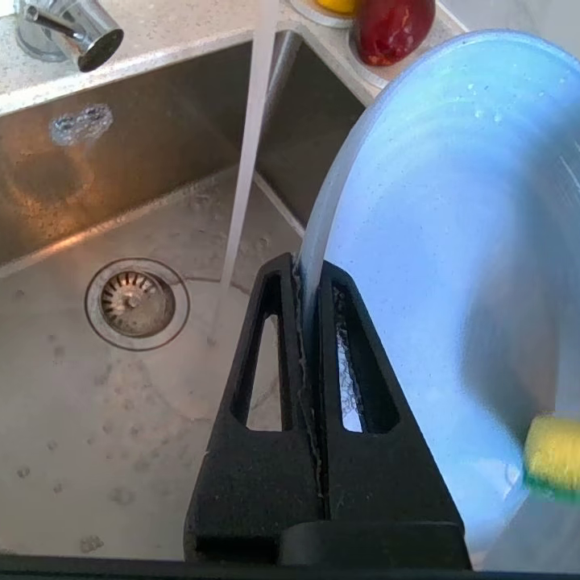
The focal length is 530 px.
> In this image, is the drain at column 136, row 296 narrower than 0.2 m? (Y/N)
Y
